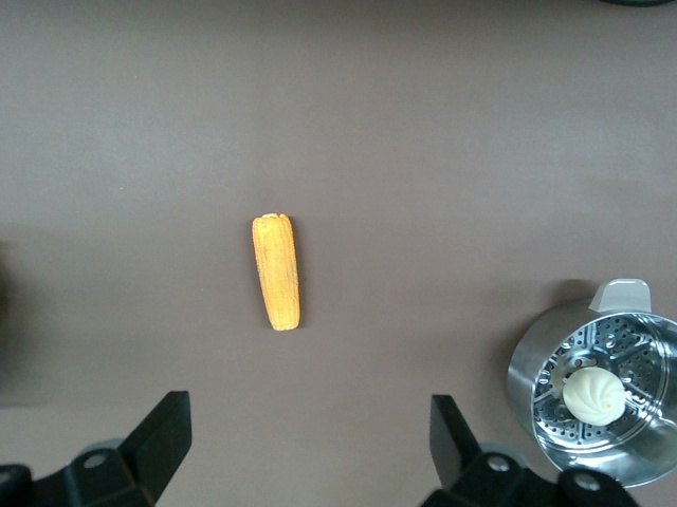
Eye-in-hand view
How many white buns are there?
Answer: There is one white bun.
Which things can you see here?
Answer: Corn, a metal steamer, a white bun, black gripper fingers
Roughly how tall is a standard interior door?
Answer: A standard interior door is about two metres tall.
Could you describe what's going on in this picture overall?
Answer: A plain grey-brown surface is seen from above, with a yellow ear of corn lying near the middle. To the lower right is a metal steamer with a white bun inside. Two dark gripper fingers reach in from the bottom edge.
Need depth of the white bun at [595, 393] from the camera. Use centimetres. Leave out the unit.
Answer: 54.5
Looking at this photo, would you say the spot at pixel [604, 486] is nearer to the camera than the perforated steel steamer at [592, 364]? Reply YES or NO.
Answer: YES.
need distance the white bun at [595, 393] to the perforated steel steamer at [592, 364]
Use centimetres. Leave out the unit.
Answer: 5.7
